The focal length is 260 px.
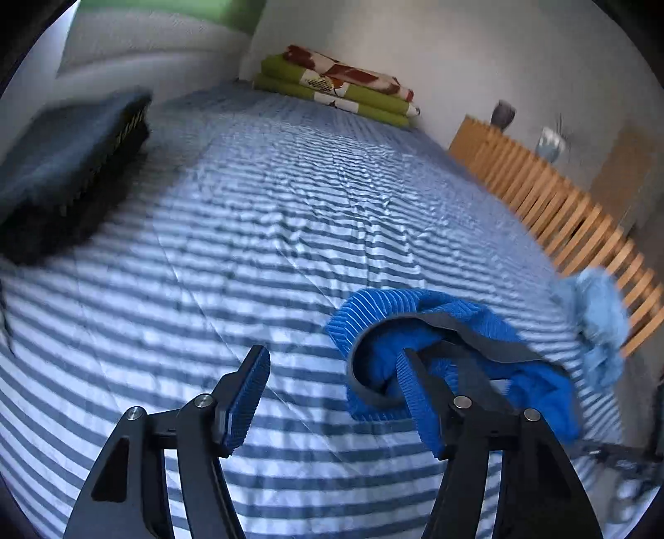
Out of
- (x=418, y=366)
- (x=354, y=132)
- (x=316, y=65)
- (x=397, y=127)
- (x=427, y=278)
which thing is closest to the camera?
(x=418, y=366)

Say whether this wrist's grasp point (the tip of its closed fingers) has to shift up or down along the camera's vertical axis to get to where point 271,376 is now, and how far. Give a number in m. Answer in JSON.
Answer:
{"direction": "down", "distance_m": 0.032}

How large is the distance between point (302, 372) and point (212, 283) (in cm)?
10.8

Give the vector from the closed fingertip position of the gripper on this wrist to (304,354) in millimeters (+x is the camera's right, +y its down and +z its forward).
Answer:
(-20, 20, 59)

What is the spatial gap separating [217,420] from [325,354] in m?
0.134

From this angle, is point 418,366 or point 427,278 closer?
point 418,366

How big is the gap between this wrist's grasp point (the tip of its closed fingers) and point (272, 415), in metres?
0.069

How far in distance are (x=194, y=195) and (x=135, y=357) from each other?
21.6cm

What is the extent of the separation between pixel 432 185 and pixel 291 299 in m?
0.486

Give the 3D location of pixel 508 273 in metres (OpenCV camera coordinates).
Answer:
(0.330, -0.019, 0.392)

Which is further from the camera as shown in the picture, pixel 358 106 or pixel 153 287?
pixel 358 106

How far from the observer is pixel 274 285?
0.226 m

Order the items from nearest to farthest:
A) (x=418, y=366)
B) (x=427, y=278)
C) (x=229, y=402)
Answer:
1. (x=229, y=402)
2. (x=418, y=366)
3. (x=427, y=278)

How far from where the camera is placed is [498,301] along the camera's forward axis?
31.9 centimetres

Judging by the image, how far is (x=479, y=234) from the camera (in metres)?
0.448

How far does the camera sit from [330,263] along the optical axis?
0.870 feet

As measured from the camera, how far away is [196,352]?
0.533 ft

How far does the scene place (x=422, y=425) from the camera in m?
0.075

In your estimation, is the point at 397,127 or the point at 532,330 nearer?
the point at 532,330

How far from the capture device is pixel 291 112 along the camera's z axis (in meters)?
0.746

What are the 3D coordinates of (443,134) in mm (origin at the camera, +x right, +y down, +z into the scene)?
(794, -1056, 1469)

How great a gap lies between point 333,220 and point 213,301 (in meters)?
0.186

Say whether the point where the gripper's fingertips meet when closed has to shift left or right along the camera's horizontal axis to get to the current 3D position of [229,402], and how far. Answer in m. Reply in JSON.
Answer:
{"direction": "left", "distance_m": 0.033}

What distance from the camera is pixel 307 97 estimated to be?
1031 millimetres

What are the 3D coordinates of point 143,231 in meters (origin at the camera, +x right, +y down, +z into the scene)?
(-0.200, -0.055, 0.215)

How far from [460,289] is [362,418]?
8.78 inches

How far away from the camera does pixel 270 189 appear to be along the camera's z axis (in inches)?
12.90
